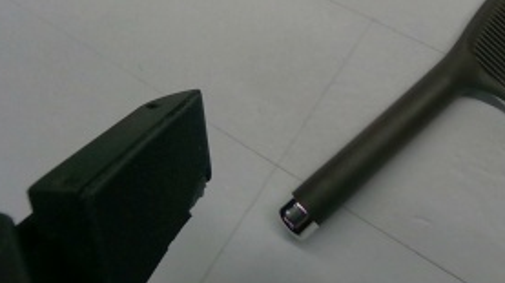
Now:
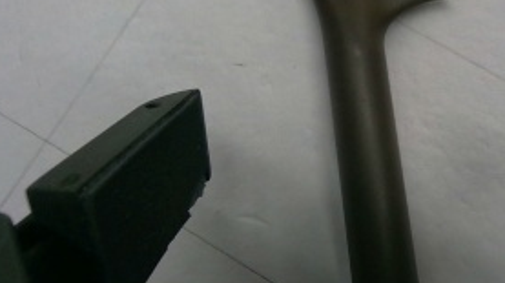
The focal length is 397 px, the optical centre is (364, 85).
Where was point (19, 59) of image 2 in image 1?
[258, 112]
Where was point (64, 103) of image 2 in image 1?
[288, 140]
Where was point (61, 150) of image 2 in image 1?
[286, 172]
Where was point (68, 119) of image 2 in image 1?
[290, 151]
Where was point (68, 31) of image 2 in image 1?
[289, 94]
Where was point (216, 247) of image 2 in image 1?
[395, 239]
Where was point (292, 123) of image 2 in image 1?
[443, 152]
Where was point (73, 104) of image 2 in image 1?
[294, 141]
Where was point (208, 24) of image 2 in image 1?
[381, 88]
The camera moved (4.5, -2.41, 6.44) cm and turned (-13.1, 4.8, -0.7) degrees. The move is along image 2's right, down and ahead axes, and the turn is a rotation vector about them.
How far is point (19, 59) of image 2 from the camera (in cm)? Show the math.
Match in image 1: (258, 112)
Lens distortion: small
Corrected for the turn = (258, 112) rotated by (13.1, -4.8, 0.7) degrees = (220, 19)
Parallax in x = 220 - 19 = 201 px
Pixels from centre = 220 - 364 = -144 px
Depth = (focal length * move right - pixels from centre * move ahead) / parallax = (397 * 4.5 - (-144) * 6.44) / 201 = (1786.5 - (-927.36)) / 201 = 2713.86 / 201 = 13.5 cm
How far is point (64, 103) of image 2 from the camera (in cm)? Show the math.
Match in image 1: (288, 140)
Lens distortion: small
Corrected for the turn = (288, 140) rotated by (13.1, -4.8, 0.7) degrees = (253, 48)
Parallax in x = 253 - 64 = 189 px
Pixels from centre = 253 - 364 = -111 px
Depth = (focal length * move right - pixels from centre * move ahead) / parallax = (397 * 4.5 - (-111) * 6.44) / 189 = (1786.5 - (-714.84)) / 189 = 2501.34 / 189 = 13.2 cm
